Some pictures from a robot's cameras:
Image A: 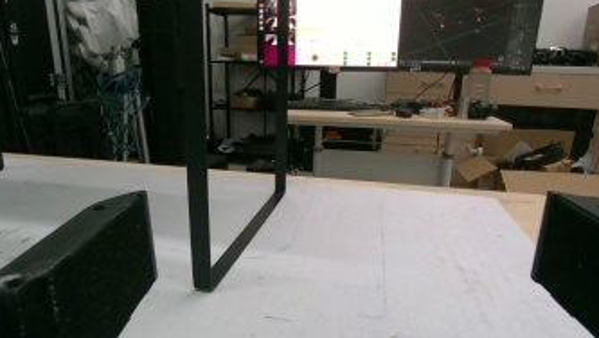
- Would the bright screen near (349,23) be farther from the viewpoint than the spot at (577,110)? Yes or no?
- no
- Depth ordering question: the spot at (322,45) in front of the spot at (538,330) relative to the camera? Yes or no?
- no
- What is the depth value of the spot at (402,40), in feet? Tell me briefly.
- Looks like 5.4 ft.
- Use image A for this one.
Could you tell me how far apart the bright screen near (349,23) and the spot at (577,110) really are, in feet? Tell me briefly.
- Approximately 5.4 ft.
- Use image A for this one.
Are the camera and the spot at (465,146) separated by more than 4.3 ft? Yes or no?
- yes
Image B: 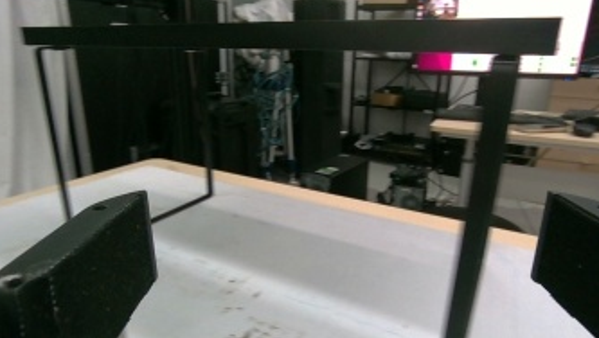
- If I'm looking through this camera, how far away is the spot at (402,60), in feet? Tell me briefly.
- Looks like 10.0 ft.
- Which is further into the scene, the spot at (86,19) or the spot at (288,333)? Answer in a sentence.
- The spot at (86,19) lies farther out.
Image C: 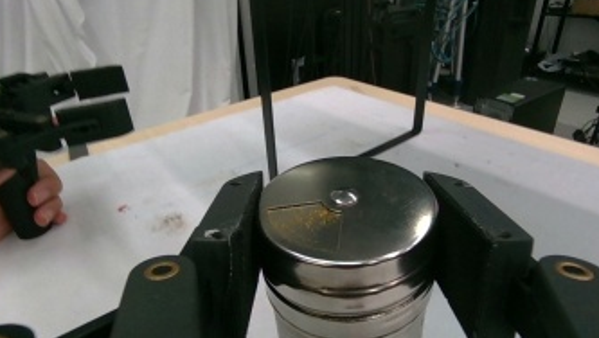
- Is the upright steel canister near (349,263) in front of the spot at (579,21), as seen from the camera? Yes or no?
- yes
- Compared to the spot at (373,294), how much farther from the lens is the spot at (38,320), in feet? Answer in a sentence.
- The spot at (38,320) is 0.5 ft farther back.
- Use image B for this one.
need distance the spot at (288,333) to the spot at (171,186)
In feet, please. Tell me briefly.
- Best guess: 1.2 ft.
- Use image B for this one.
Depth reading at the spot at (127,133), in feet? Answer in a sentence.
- The spot at (127,133) sits about 6.7 ft away.
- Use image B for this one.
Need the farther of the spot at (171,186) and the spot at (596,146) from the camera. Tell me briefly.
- Farther: the spot at (596,146)
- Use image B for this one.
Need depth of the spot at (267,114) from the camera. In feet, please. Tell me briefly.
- About 8.1 ft from the camera.
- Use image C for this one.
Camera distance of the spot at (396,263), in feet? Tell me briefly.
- Maybe 0.2 ft.
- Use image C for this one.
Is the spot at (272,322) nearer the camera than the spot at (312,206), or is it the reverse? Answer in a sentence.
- It's the spot at (312,206).
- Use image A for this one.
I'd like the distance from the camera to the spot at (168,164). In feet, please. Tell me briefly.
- About 8.3 ft.
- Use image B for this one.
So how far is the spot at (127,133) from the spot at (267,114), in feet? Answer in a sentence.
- The distance is about 2.7 ft.
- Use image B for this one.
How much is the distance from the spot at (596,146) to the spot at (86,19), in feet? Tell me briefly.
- Somewhere around 6.7 ft.
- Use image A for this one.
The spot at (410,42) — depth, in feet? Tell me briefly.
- Roughly 5.3 ft from the viewpoint.
